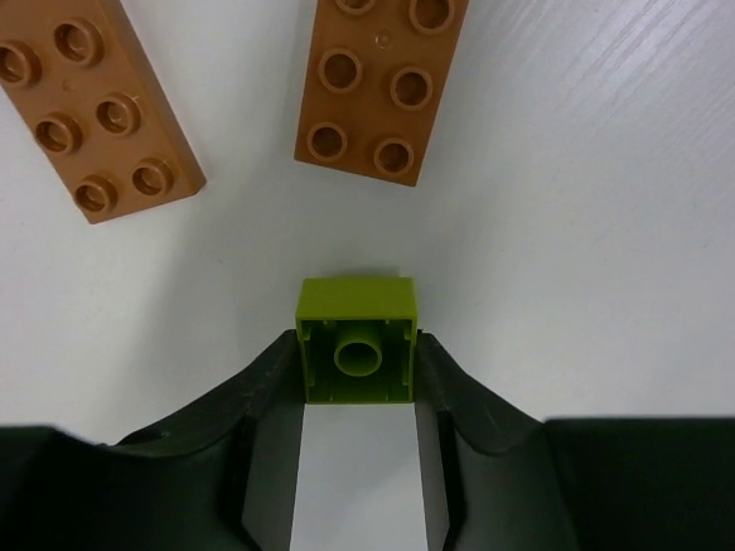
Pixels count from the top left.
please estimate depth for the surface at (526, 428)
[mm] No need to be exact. about 74 mm
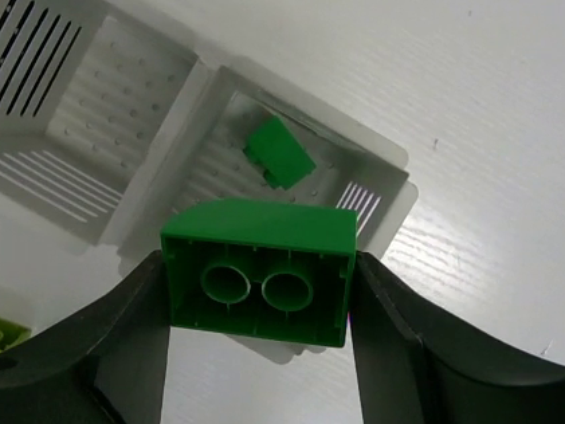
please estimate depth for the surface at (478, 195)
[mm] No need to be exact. about 290 mm
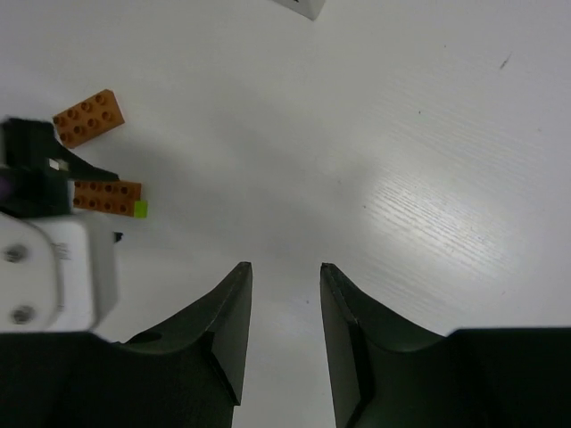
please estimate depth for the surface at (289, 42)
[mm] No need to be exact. about 290 mm
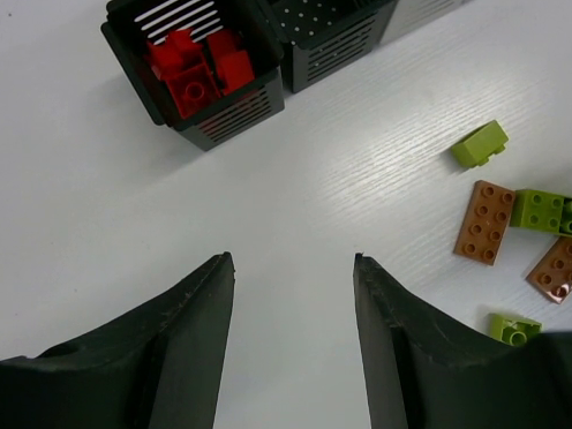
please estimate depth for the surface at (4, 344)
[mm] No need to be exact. about 371 mm
